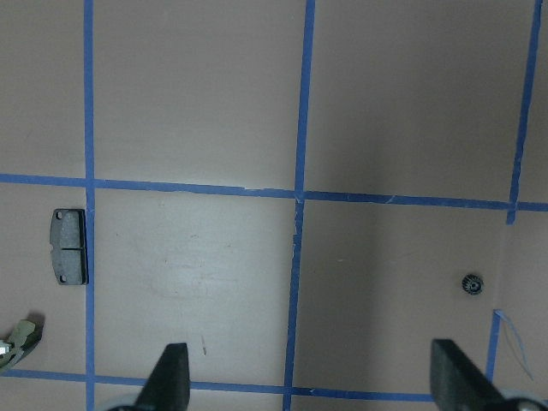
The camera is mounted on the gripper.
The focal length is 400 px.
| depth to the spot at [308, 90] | 17.2 inches |
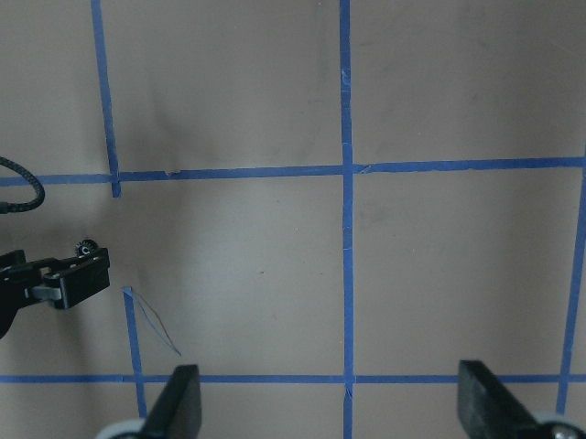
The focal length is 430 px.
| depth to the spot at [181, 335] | 19.2 inches |
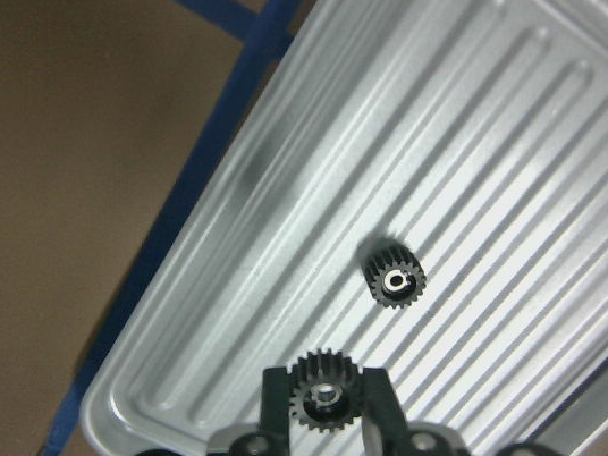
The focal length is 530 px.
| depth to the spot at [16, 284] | 8.4 inches |
